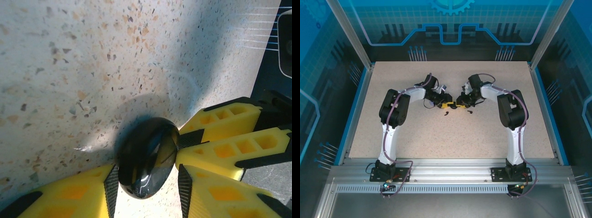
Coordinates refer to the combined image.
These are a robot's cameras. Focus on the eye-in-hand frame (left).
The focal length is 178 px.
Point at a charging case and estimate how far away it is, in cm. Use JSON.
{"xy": [148, 157], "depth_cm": 8.8}
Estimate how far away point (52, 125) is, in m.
0.064
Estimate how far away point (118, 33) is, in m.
0.074
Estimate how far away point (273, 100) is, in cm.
13.9
